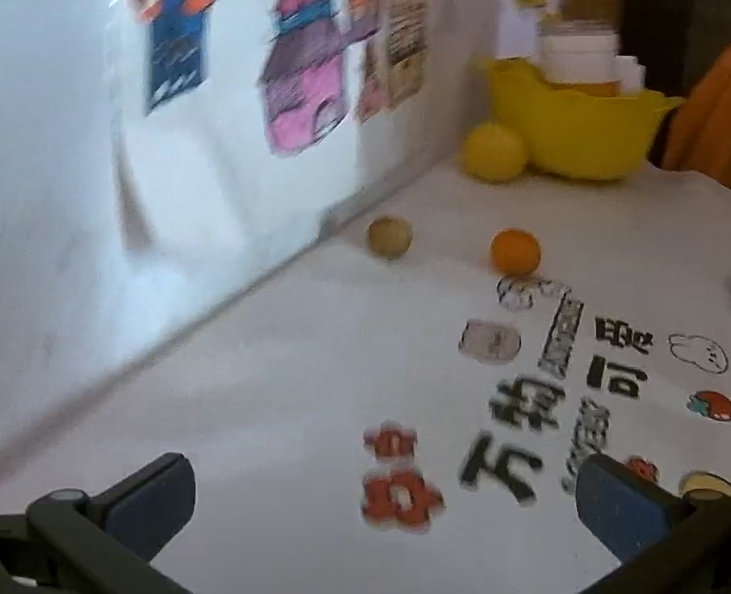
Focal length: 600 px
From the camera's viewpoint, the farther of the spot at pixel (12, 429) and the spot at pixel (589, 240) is the spot at pixel (589, 240).
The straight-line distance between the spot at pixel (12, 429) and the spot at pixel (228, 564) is 10.6 cm.
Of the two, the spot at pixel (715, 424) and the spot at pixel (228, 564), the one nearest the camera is the spot at pixel (228, 564).
